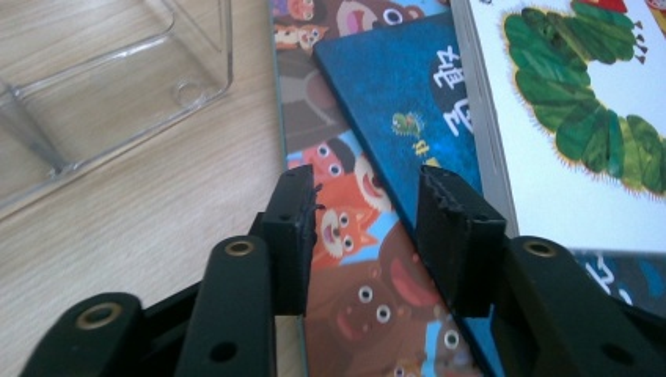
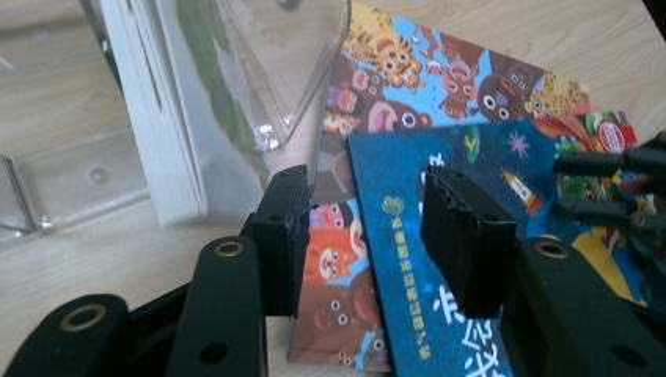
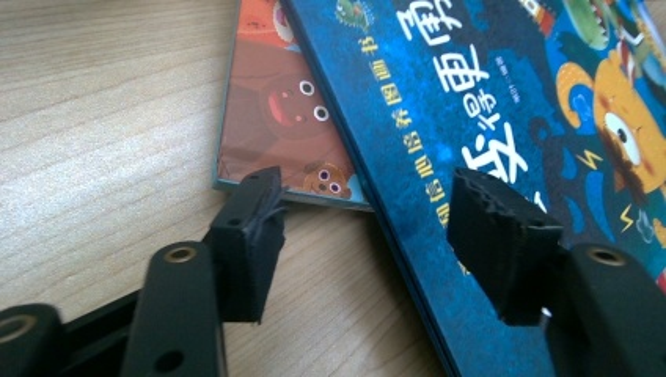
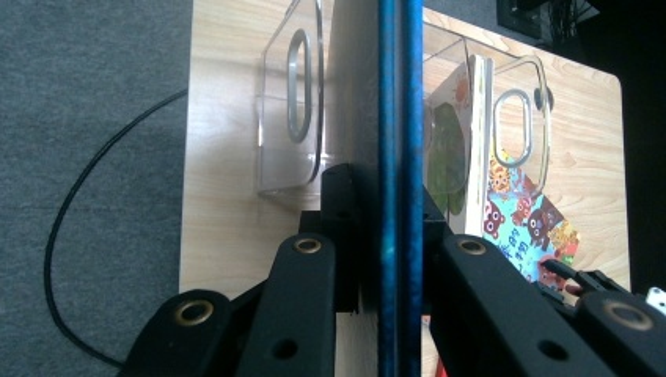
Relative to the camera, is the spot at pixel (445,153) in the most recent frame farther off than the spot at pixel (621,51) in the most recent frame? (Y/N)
N
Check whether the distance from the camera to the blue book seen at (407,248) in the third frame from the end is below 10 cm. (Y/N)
N
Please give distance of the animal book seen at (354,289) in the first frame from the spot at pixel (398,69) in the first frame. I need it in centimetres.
~10.3 cm
